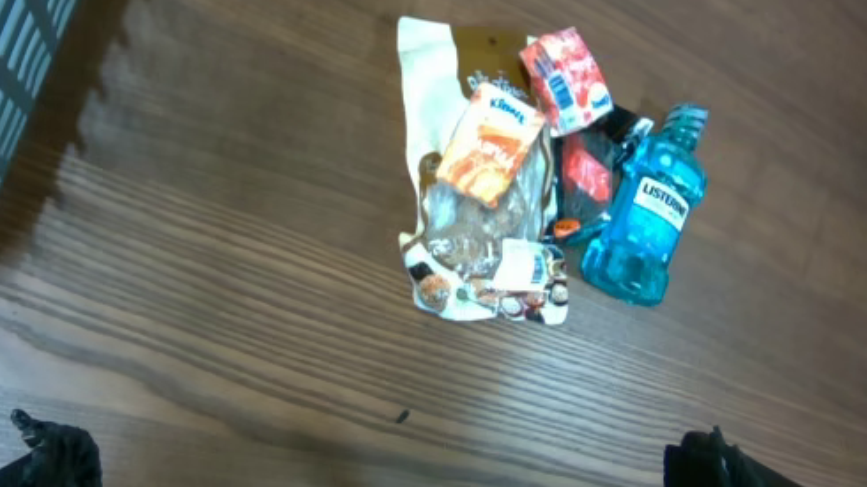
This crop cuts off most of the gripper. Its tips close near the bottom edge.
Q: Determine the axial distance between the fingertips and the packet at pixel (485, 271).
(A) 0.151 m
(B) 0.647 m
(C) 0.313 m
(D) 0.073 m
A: (C) 0.313 m
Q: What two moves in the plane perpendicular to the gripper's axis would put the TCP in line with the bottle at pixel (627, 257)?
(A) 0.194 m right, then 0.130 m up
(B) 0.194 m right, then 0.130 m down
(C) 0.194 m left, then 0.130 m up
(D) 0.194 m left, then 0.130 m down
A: (B) 0.194 m right, then 0.130 m down
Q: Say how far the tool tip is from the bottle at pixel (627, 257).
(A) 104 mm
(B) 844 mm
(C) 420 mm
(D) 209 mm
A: (C) 420 mm
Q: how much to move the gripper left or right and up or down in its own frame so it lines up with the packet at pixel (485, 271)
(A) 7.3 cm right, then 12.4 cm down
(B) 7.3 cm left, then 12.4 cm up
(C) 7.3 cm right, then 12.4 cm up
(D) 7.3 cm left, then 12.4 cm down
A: (A) 7.3 cm right, then 12.4 cm down
